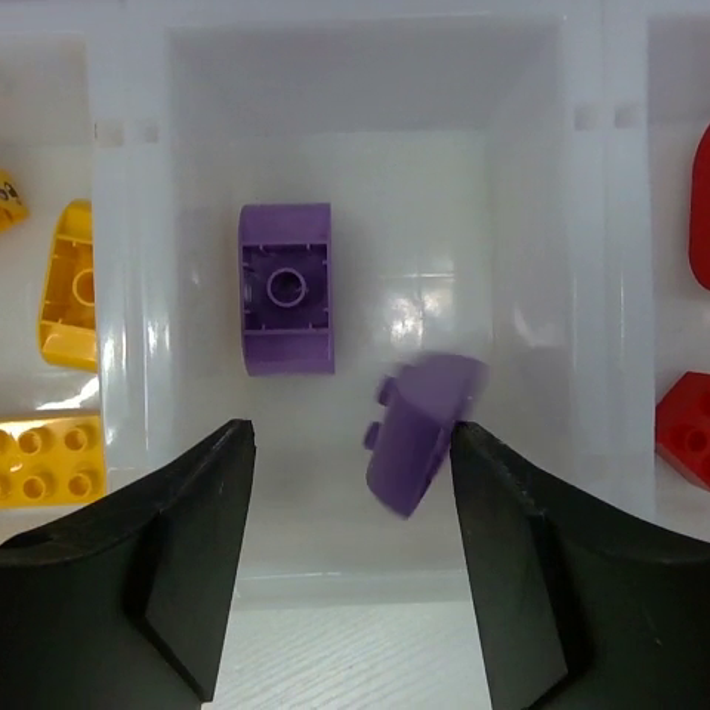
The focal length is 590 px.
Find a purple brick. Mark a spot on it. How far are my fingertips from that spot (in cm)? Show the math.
Where the fingertips would meet: at (349, 434), depth ~ 14.9 cm
Purple brick: at (284, 237), depth ~ 20.2 cm
Ahead = object depth - fingertip depth = 20.2 - 14.9 = 5.3 cm
Right of the fingertips ~ -2.2 cm
Down from the fingertips ~ -6.1 cm
Distance = sqrt(ahead**2 + right**2 + down**2) = sqrt(5.3**2 + (-2.2)**2 + (-6.1)**2) = 8.4 cm
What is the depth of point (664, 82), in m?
0.185
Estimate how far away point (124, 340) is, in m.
0.148
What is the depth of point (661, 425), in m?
0.208
